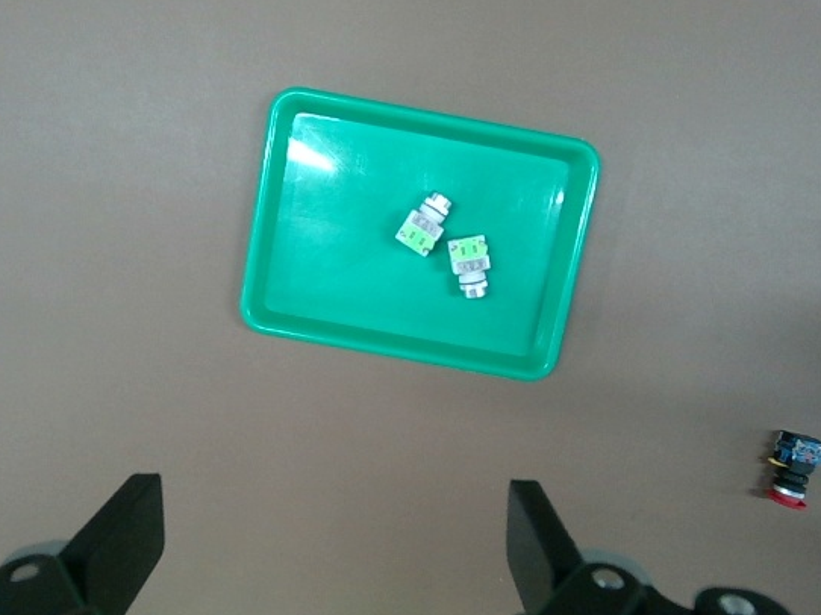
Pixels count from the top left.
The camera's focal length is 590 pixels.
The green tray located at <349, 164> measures thirty-four centimetres across.
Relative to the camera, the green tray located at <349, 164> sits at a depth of sixty-one centimetres.
